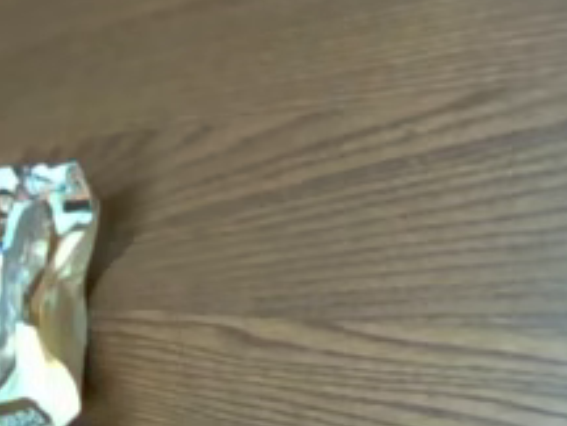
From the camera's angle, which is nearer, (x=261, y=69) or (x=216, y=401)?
(x=216, y=401)

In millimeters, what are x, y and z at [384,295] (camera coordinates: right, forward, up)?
(51, 435, -42)

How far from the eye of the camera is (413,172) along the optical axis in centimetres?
44.3

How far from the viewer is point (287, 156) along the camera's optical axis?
1.622ft

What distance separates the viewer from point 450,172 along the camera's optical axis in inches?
16.97

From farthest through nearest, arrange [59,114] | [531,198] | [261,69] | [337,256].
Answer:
[59,114], [261,69], [337,256], [531,198]

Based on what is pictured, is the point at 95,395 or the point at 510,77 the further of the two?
the point at 95,395

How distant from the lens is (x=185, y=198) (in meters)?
0.532

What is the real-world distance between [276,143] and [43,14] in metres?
0.279

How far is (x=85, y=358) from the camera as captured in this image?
0.548 m

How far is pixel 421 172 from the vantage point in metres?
0.441

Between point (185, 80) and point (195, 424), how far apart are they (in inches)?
8.72

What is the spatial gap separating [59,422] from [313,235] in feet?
0.585

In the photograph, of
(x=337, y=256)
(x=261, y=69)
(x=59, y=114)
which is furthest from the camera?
(x=59, y=114)

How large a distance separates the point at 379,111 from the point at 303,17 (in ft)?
0.291

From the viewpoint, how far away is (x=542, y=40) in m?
0.422

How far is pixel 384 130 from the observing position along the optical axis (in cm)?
46.1

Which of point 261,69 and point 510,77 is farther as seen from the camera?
point 261,69

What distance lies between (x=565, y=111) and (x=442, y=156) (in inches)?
2.49

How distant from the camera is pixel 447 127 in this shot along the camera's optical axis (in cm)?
43.9

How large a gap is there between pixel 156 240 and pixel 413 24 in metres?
0.205

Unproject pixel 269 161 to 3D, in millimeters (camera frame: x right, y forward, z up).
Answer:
(-9, 501, 30)

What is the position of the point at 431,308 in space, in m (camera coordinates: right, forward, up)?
(0.072, 0.417, -0.047)
